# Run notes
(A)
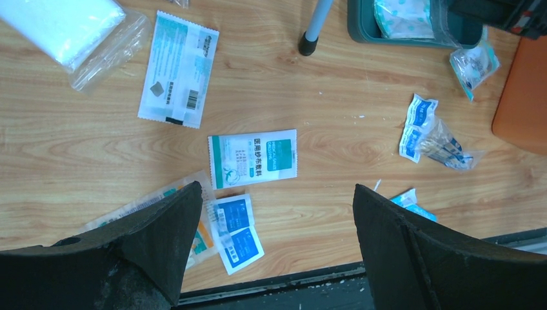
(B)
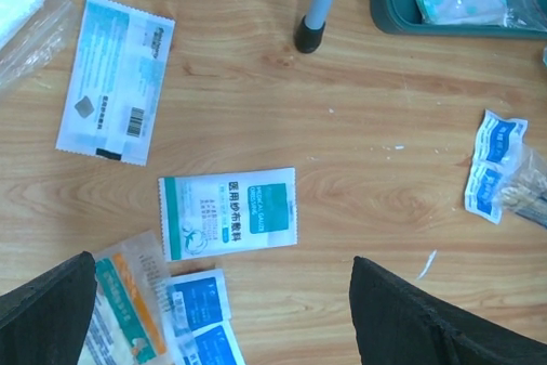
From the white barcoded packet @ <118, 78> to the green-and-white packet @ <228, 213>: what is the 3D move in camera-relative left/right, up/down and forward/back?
right 7.4 centimetres / down 9.0 centimetres / forward 3.2 centimetres
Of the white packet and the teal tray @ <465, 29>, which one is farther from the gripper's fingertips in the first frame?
the teal tray
